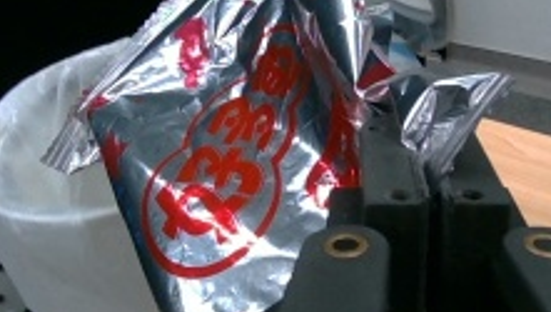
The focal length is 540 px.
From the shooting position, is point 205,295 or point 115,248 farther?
point 115,248

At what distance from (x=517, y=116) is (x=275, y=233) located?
1871 millimetres

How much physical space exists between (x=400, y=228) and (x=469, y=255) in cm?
1.1

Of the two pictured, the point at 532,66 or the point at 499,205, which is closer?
the point at 499,205

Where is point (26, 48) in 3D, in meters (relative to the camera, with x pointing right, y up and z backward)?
(-0.504, 0.223, -1.200)

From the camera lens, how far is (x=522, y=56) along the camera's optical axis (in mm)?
1906

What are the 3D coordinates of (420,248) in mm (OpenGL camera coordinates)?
(21, -14, -78)

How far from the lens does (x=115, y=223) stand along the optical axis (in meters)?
0.213

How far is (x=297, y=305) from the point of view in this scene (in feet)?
0.203

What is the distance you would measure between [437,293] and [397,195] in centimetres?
1.7

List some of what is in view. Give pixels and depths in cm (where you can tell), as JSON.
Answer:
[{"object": "bin", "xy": [26, 190]}, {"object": "foil bag", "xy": [223, 165], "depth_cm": 12.7}]

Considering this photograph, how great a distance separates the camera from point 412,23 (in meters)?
0.252

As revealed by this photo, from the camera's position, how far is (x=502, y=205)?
75mm

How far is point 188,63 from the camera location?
0.476 ft

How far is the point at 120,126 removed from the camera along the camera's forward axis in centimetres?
13.6

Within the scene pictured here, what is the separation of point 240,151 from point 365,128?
34 mm

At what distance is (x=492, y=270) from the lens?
76mm

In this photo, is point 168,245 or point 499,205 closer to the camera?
point 499,205
